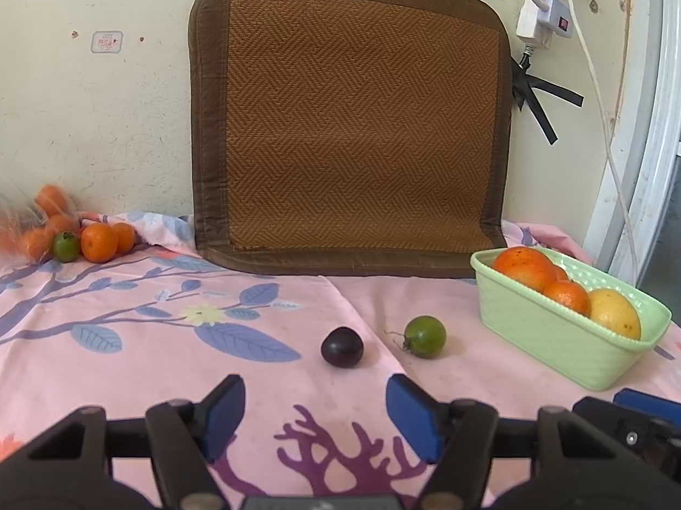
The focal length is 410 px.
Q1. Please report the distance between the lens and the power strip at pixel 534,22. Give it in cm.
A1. Roughly 38.0 cm

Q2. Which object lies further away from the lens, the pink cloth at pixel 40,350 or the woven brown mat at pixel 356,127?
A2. The woven brown mat

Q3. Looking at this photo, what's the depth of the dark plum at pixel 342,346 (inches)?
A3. Roughly 9.5 in

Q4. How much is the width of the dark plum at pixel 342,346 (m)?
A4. Roughly 0.026 m

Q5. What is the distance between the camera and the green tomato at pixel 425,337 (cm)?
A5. Roughly 26.1 cm

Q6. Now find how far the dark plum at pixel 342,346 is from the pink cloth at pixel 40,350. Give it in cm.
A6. Roughly 18.9 cm

